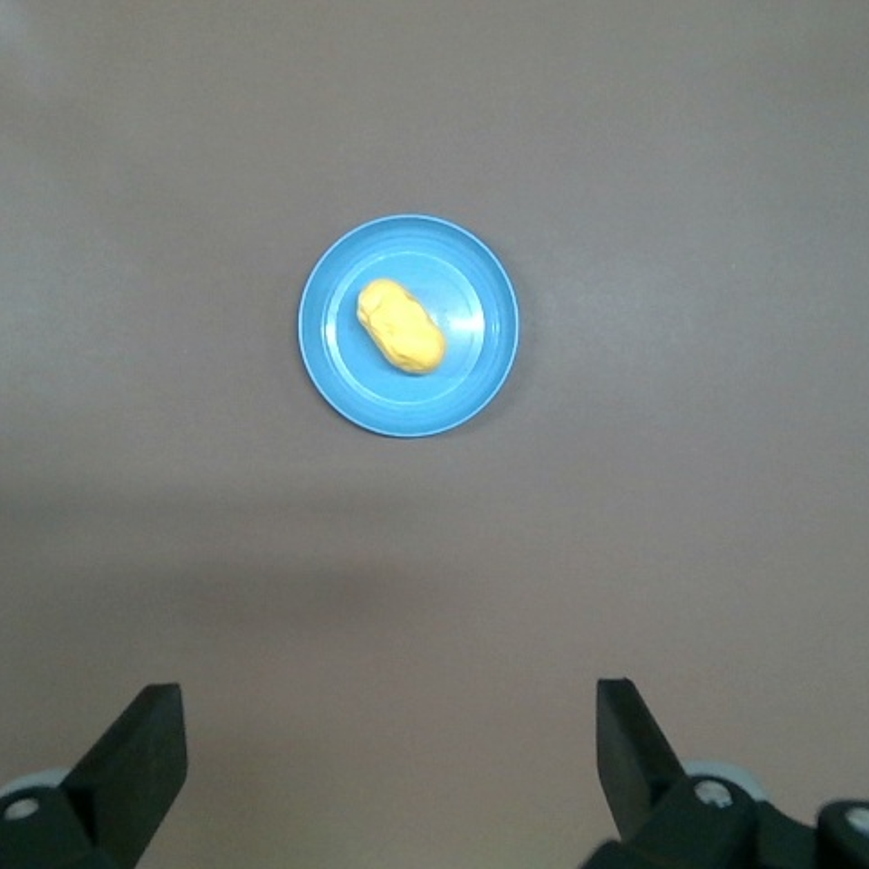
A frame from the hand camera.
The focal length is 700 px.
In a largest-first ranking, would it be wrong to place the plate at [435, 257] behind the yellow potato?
Yes.
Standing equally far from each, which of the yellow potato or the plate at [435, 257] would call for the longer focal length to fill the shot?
The yellow potato.
